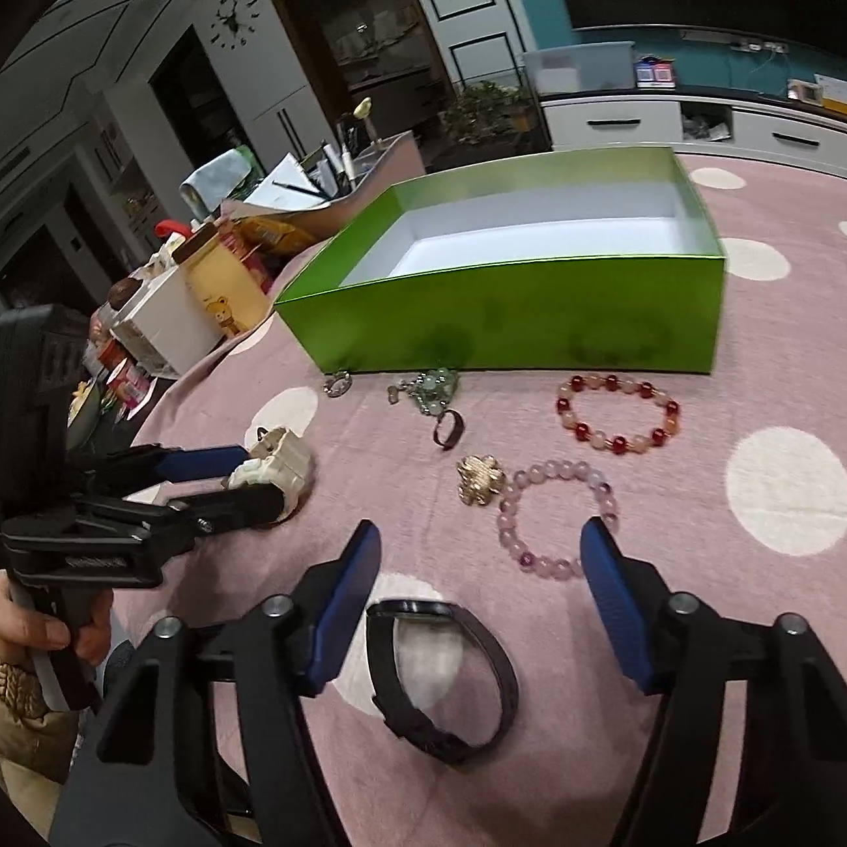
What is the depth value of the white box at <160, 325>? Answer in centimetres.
35.6 centimetres.
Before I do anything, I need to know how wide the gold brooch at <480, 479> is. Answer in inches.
0.9 inches.
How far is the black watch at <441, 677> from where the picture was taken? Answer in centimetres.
14.3 centimetres.
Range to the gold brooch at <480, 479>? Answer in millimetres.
187 millimetres.
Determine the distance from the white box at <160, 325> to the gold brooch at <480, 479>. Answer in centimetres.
44.4 centimetres.
